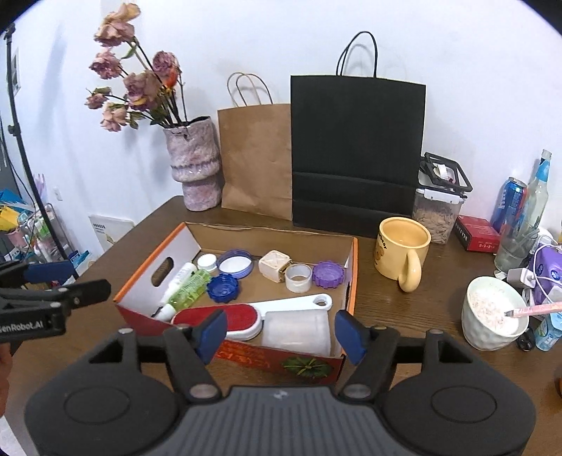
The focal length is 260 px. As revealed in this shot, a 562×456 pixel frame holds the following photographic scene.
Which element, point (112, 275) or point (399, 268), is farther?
point (112, 275)

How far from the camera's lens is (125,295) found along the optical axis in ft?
1.13

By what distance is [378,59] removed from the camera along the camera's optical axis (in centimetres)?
40.5

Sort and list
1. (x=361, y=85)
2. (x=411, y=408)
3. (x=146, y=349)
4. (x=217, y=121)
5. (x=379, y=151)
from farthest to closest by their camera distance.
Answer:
1. (x=217, y=121)
2. (x=379, y=151)
3. (x=361, y=85)
4. (x=146, y=349)
5. (x=411, y=408)

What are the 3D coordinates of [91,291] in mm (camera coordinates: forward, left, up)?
(153, 139, -28)

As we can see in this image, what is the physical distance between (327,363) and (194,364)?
8.81 inches

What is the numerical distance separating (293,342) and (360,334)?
0.22 meters

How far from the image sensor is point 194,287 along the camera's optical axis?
1.331 feet

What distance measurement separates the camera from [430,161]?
0.43 metres

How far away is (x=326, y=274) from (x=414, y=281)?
0.14 meters

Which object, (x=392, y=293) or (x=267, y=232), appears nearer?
(x=392, y=293)

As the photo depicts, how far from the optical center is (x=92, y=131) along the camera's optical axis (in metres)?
0.78

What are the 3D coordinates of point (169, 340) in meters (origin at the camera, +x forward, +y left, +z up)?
(0.081, 0.039, -0.030)

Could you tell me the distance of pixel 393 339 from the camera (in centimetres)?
8.3

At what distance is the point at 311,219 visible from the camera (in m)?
0.57

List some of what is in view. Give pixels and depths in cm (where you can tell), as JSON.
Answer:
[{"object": "desk", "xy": [404, 316], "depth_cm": 36.6}, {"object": "clear tub", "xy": [299, 332]}, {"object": "box", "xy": [225, 346]}]

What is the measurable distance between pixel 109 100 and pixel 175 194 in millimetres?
457

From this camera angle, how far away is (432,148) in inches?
18.89
